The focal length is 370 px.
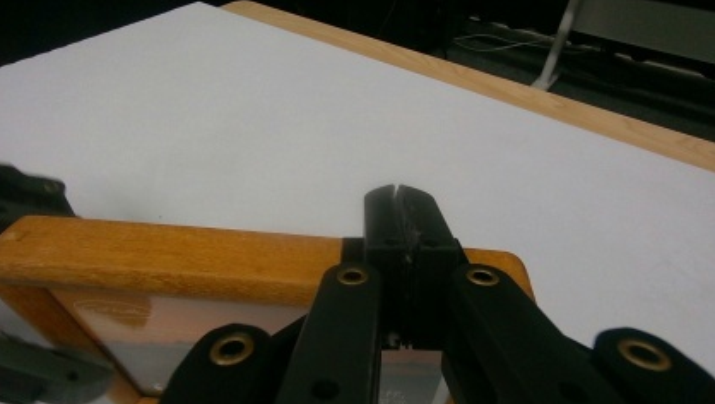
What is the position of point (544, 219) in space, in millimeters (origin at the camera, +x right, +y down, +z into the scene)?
(143, 14, 283)

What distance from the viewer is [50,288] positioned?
107 millimetres

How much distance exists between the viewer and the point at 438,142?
0.350m

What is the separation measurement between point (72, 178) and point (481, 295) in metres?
0.363

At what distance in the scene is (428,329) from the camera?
8.3 centimetres

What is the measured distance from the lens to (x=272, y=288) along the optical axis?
0.310 feet

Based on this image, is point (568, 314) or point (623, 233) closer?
point (568, 314)

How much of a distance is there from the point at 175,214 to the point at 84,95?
0.237m

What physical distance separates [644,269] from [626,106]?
1.644 m

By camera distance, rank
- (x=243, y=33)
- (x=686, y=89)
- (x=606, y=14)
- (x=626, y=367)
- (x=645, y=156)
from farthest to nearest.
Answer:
1. (x=686, y=89)
2. (x=606, y=14)
3. (x=243, y=33)
4. (x=645, y=156)
5. (x=626, y=367)

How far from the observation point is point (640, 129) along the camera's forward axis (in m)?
0.401

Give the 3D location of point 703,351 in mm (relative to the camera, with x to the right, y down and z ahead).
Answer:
(200, 87, 214)

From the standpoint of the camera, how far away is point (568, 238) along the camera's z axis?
10.66 inches

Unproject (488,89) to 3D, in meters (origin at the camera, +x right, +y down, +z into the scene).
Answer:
(0.160, -0.137, 0.453)

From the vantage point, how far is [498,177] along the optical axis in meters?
0.316

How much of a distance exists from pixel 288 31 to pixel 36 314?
0.493 m

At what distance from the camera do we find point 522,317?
6.1 centimetres

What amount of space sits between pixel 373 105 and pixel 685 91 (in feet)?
6.266

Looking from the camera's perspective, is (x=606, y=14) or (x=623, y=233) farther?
(x=606, y=14)

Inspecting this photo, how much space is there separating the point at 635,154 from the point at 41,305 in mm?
426

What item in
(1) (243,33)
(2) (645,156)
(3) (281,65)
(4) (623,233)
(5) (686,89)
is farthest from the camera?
(5) (686,89)

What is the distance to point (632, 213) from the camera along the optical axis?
28.9cm

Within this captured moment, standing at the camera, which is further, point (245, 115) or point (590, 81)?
point (590, 81)
